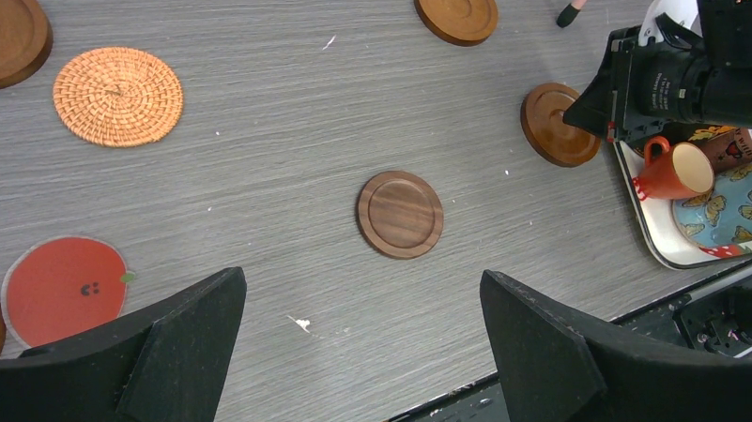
Turning the photo upside down by spinning it 180 degrees, on which side would the woven coaster at pixel (118,95) appear, right or left? Answer in JSON. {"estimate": "right"}
A puck slides from the orange fruit-print coaster at pixel (63,289) horizontally toward the right border of the image. Will it go over the image's central vertical line? Answer in JSON. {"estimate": "yes"}
